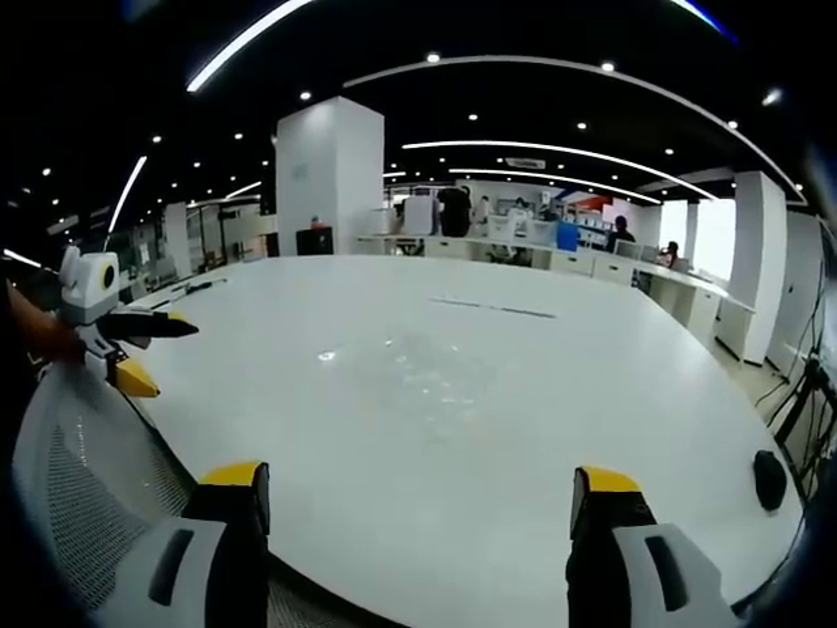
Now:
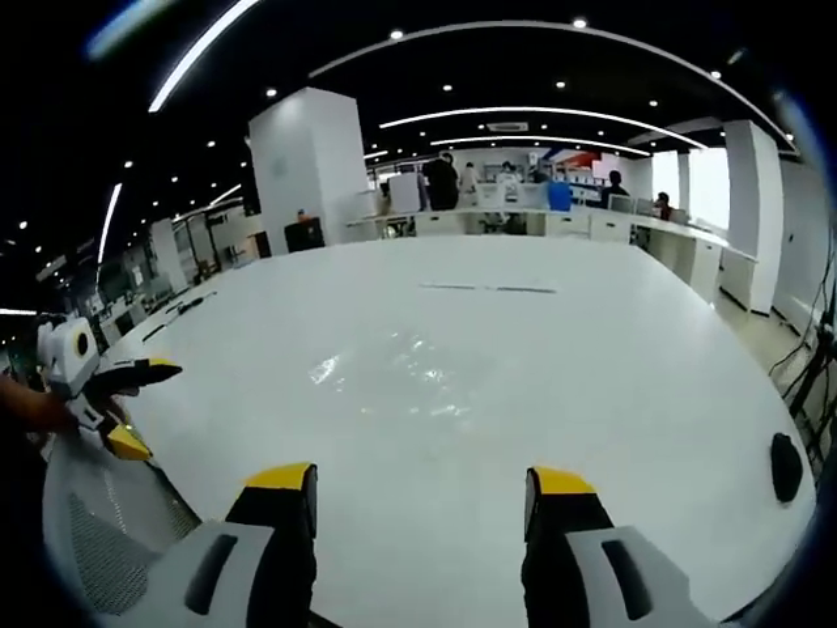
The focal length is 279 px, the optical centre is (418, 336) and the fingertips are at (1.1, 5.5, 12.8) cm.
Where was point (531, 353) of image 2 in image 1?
[531, 364]
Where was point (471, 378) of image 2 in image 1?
[473, 383]
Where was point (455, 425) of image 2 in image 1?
[455, 423]
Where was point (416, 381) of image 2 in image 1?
[419, 380]
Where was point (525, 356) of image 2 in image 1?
[525, 366]
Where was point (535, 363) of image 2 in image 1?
[535, 372]
